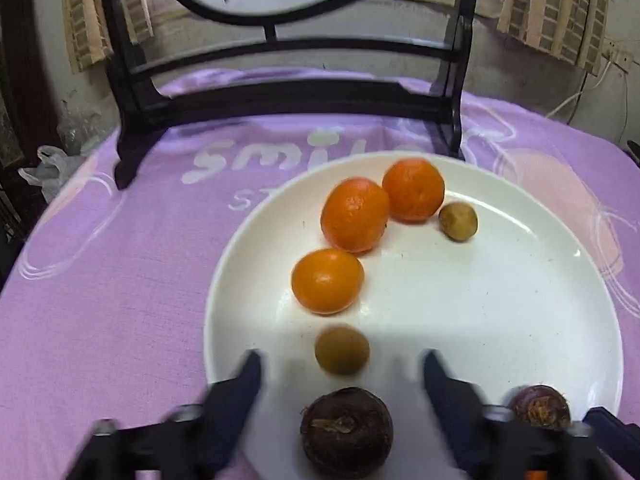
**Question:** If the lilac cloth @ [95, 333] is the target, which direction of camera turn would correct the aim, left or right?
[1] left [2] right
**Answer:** 1

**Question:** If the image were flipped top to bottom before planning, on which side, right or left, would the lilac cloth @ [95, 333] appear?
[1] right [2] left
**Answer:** 2

